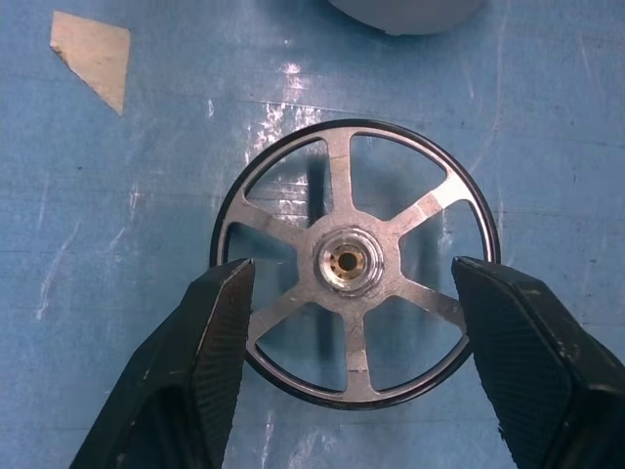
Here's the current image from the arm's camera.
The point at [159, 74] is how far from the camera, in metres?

Along the camera's viewing axis, the point at [159, 74] is 0.124 metres out.

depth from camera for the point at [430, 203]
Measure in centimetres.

The point at [430, 203] appears at a camera distance of 10.4 centimetres.

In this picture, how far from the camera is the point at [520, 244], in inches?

The depth of the point at [520, 244] is 5.7 inches.

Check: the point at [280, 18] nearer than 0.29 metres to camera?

yes

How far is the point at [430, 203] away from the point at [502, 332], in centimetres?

The Euclidean distance from the point at [430, 203] to the point at [502, 332] measures 3.9 centimetres.

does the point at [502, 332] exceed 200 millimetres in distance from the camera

no

